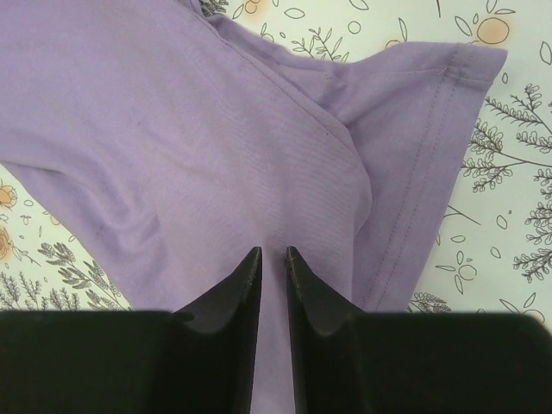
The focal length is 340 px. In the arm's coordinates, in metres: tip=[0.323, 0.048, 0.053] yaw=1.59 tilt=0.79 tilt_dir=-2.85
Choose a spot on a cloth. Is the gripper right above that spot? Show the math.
Cloth: at (185, 144)
Where the gripper would land: (281, 246)
Gap right in the image ≈ -0.054 m
Gap up in the image ≈ 0.050 m
Image right, in the arm's axes = (cos(yaw), sin(yaw)) = (cos(1.59), sin(1.59)) = (-0.019, 1.000)
Image up, in the arm's axes = (-sin(yaw), cos(yaw)) = (-1.000, -0.019)
Move = gap right · image right + gap up · image up = -0.054 · (-0.019, 1.000) + 0.050 · (-1.000, -0.019) = (-0.049, -0.055) m
Goal = tip + move = (0.323, 0.048) + (-0.049, -0.055) = (0.274, -0.007) m
Length of the move = √((-0.049)² + (-0.055)²) = 0.074 m
Lined up (within 0.02 m)? 0.074 ≥ 0.02, so no
